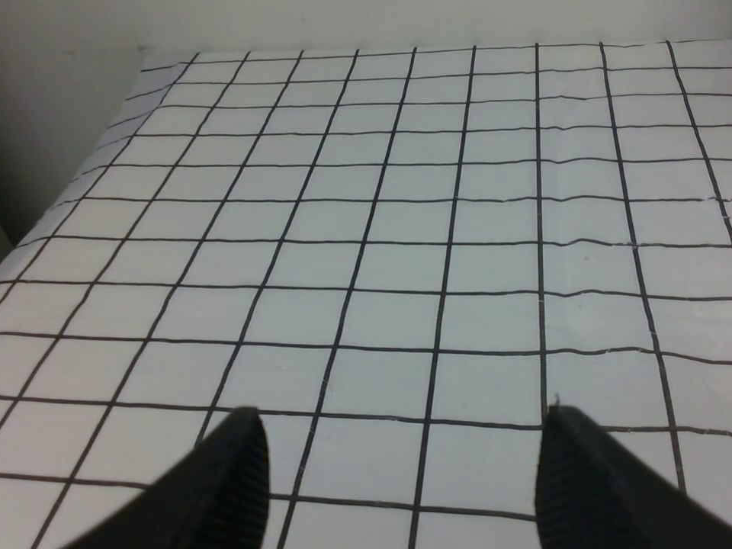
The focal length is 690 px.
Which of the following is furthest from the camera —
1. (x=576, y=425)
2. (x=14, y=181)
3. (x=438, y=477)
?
(x=14, y=181)

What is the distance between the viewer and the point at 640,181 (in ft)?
1.260

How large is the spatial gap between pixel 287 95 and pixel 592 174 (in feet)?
0.779

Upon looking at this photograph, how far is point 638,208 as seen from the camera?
366mm

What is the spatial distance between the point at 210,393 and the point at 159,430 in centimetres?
2.6

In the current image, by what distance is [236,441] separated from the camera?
0.101 meters

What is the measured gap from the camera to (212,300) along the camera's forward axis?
0.354 meters

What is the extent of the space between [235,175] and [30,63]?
324 mm

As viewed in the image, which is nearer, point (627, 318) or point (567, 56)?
point (627, 318)

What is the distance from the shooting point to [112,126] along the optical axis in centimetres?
52.9

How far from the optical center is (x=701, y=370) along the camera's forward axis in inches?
11.02

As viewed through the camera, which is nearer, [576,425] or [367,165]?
[576,425]

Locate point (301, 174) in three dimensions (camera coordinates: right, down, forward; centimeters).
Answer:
(-4.0, -6.3, 43.4)

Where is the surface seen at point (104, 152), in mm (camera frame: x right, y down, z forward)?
(-184, -85, 493)

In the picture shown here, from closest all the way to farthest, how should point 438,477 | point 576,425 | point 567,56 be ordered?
point 576,425, point 438,477, point 567,56

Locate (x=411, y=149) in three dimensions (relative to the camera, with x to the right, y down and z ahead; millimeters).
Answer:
(29, -80, 442)

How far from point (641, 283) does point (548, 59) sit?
24.7 cm

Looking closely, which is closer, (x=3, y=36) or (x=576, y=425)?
(x=576, y=425)

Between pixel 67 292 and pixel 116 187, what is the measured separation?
10.0 centimetres

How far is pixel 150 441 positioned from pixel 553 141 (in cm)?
29.0

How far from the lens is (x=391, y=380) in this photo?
29.8 cm

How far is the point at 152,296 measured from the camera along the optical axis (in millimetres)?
362

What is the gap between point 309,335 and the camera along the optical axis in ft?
1.068
